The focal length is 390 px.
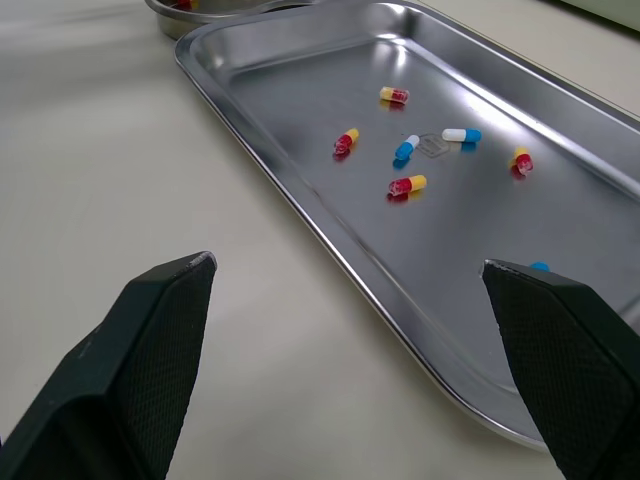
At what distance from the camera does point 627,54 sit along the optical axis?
13.39 inches

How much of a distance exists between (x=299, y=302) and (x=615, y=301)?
0.458ft

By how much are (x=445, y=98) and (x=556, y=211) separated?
0.365 feet

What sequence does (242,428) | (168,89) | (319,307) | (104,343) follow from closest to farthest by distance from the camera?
(104,343) < (242,428) < (319,307) < (168,89)

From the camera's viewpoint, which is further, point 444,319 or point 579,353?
point 444,319

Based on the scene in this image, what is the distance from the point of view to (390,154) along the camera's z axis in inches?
8.80

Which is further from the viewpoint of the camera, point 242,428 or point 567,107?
point 567,107

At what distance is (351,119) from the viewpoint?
242mm

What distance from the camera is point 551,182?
0.22 meters

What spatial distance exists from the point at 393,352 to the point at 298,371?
36 millimetres

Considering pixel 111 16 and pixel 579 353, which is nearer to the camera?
pixel 579 353

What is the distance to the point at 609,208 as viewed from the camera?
8.27 inches

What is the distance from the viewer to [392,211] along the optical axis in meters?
0.19

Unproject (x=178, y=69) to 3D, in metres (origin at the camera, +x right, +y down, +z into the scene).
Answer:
(-0.094, -0.115, 0.258)

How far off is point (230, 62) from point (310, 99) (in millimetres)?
65

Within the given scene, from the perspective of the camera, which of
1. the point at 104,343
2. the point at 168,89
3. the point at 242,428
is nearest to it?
the point at 104,343

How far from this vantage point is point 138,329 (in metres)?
0.06

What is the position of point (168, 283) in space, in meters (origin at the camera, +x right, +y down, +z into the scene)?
(-0.029, 0.008, 0.074)

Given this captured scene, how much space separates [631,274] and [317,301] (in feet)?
0.49

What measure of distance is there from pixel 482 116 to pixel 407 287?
6.18 inches

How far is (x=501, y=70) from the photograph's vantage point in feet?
0.89

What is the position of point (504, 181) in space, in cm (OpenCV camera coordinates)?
(10.4, -3.4, 21.7)

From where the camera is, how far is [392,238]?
18.3cm
